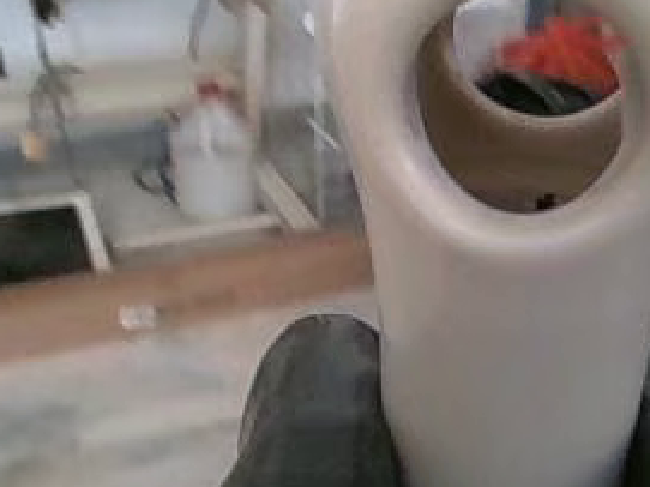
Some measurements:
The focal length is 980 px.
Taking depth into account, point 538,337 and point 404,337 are 1.1 cm apart.
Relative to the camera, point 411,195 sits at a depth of 6.4 cm.
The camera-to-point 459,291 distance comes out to 6.5 cm.
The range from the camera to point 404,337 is 7.1 cm.
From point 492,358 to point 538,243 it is 0.9 cm.
